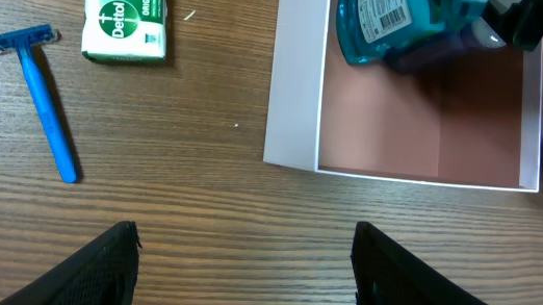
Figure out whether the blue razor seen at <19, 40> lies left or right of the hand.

left

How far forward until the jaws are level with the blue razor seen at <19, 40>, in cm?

16 centimeters

